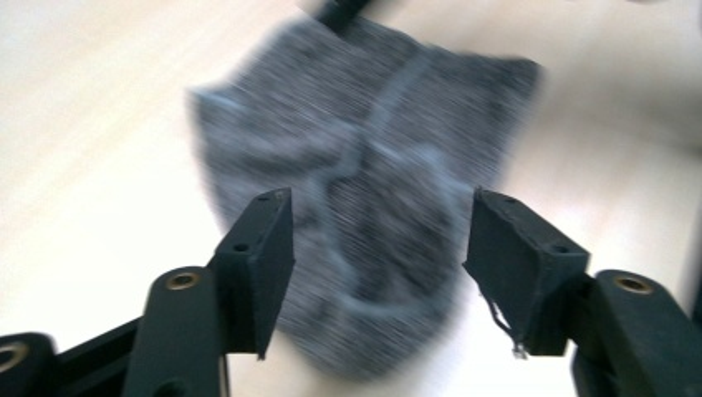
Query: Tell me the distance from the viewpoint to point column 679, row 154. Measure in m.
Result: Estimated at 0.235 metres.
Query: In this picture, how far from the camera is point column 37, row 311? Measure in m.
Result: It's 0.178 metres away.
Query: Which is the more faraway one, point column 50, row 298 or point column 17, row 68?
Result: Point column 17, row 68 is deeper.
Query: Now find how far point column 17, row 68 is from point column 510, row 368. Measure in m.
Result: Roughly 0.371 metres in a straight line.
